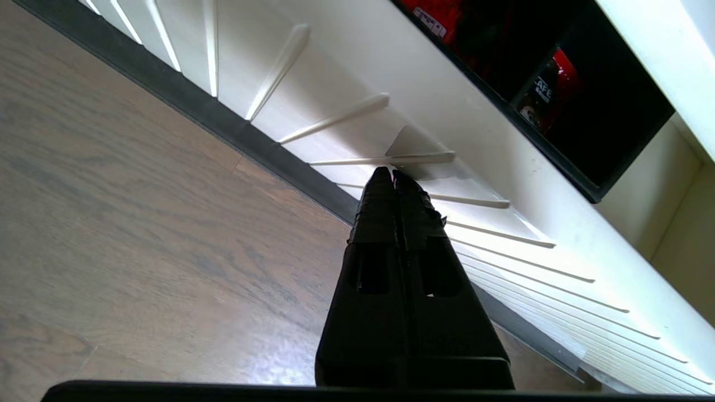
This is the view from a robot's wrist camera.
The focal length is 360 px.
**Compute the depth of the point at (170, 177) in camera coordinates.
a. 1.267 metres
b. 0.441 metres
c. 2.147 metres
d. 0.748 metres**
b

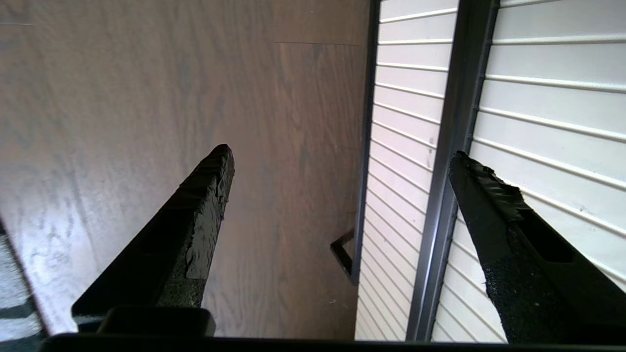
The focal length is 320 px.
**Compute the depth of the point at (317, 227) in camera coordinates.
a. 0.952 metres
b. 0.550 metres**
b

